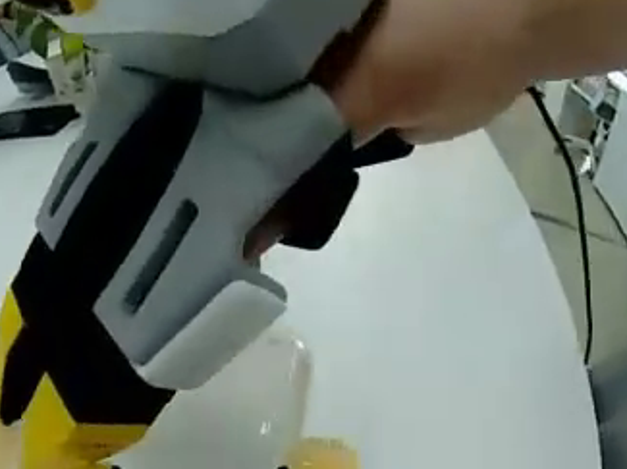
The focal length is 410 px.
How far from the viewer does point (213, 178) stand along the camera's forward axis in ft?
0.25

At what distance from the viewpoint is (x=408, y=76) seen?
0.269 ft

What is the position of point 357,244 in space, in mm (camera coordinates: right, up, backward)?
(37, -7, -338)

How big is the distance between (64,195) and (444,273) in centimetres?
28.9

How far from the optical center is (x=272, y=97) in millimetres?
73

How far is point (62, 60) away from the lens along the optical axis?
53.5cm

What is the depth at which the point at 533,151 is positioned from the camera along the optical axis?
2692mm

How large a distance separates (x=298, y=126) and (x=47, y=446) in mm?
95

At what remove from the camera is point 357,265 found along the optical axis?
12.49 inches

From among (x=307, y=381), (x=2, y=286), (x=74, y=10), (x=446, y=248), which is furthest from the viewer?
(x=446, y=248)

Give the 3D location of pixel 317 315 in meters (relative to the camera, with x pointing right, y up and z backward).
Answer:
(0.003, -0.054, -0.273)

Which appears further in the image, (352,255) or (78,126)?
(78,126)

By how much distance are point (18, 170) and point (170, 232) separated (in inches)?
17.69

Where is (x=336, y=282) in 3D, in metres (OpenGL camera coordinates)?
(0.017, -0.035, -0.300)

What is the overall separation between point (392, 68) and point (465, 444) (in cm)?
21.6

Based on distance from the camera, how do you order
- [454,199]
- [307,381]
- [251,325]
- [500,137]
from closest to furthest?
1. [251,325]
2. [307,381]
3. [454,199]
4. [500,137]

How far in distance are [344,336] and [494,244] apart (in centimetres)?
19.7

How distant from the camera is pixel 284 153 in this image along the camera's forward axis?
71 millimetres

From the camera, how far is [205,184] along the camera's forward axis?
0.08 m

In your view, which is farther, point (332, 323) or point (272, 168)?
point (332, 323)

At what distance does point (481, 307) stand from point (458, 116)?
236 millimetres

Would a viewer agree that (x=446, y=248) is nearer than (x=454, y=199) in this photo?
Yes

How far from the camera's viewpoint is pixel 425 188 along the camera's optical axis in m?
0.43
